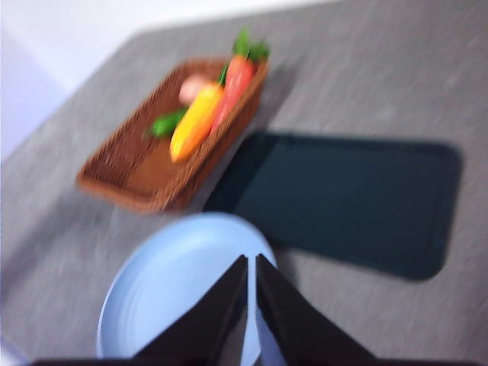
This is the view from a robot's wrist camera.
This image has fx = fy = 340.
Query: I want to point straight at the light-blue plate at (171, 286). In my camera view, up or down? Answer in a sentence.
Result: I'd say down.
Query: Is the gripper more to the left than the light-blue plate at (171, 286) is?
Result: no
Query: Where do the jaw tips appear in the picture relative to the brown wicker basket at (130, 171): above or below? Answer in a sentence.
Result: The jaw tips appear below the brown wicker basket at (130, 171) in the picture.
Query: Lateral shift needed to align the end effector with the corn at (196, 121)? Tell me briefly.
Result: Estimate: 3.0in left.
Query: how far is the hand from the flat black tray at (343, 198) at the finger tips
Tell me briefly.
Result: About 10.6in straight-line.
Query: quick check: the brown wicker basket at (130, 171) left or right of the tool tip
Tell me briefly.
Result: Confirmed: left.
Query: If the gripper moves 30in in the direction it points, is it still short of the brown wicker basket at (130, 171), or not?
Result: no
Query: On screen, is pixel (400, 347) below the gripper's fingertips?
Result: Yes.
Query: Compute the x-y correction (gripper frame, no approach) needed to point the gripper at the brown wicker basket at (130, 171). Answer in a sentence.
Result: Move 7.2in left and 4.2in down.
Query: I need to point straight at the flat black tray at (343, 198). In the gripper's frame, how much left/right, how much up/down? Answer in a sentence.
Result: It's 4.0in right and 3.1in down.
